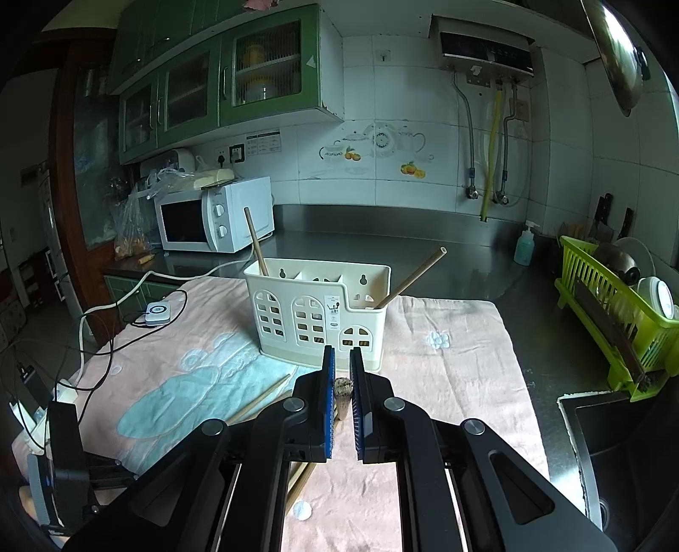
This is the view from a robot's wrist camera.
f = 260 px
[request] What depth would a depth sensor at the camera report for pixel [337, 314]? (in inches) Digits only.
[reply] 12.8
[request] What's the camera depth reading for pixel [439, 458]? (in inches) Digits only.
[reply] 2.0
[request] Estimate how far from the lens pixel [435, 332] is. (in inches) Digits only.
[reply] 17.4
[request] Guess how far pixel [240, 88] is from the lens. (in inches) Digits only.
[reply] 26.3
